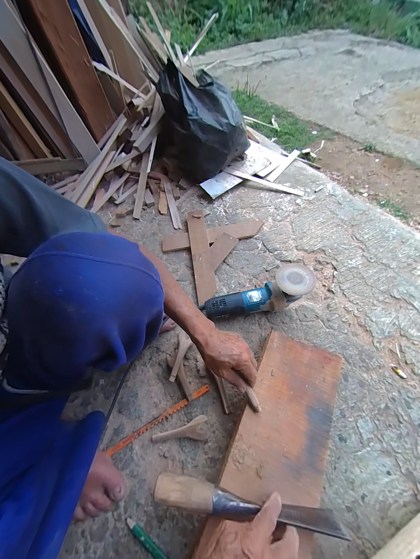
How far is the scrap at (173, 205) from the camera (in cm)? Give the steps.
Edges: (165, 180), (178, 229)
Actual size ≈ 19.9 cm
Size in the image = √((178 − 165)² + (229 − 180)²) = 51 px
Focal length ≈ 190 px
Distance from the camera = focal length × actual size / size in the image = 190 × 19.9 / 51 = 74.1 cm
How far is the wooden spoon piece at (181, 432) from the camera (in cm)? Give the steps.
Edges: (152, 436), (207, 433)
Actual size ≈ 12.0 cm
Size in the image = √((207 − 152)² + (436 − 433)²) = 55 px
Distance from the camera = focal length × actual size / size in the image = 190 × 12.0 / 55 = 41.5 cm
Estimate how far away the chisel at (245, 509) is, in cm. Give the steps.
Edges: (154, 487), (346, 533)
Actual size ≈ 30.3 cm
Size in the image = √((346 − 154)² + (533 − 487)²) = 197 px
Distance from the camera = focal length × actual size / size in the image = 190 × 30.3 / 197 = 29.2 cm
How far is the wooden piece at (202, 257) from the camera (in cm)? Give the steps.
Edges: (194, 210), (207, 299)
Actual size ≈ 29.6 cm
Size in the image = √((207 − 194)² + (299 − 210)²) = 90 px
Distance from the camera = focal length × actual size / size in the image = 190 × 29.6 / 90 = 62.5 cm
